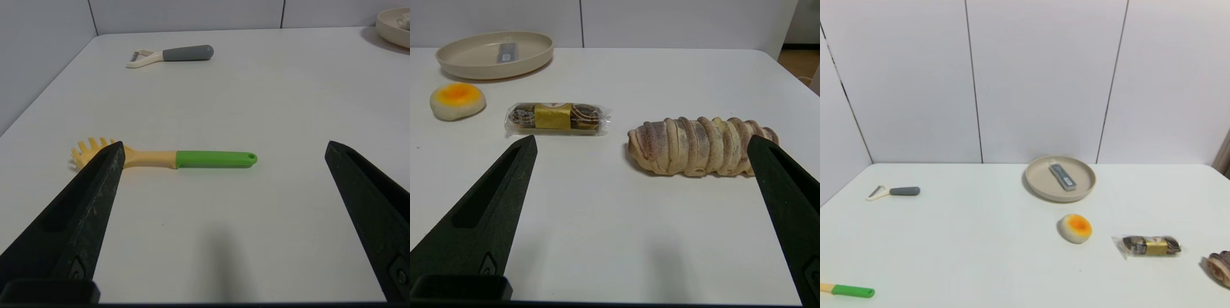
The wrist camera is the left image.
Relative to the camera, the green handle seen at (214, 159) sits at a depth of 26.0 cm.
As far as I can tell, point (202, 247) is 20.8 cm from the camera.
Out of point (204, 233) and point (375, 181), the one further from the camera is point (204, 233).
In the depth comparison of point (237, 19) and point (175, 63), the closer one is point (175, 63).
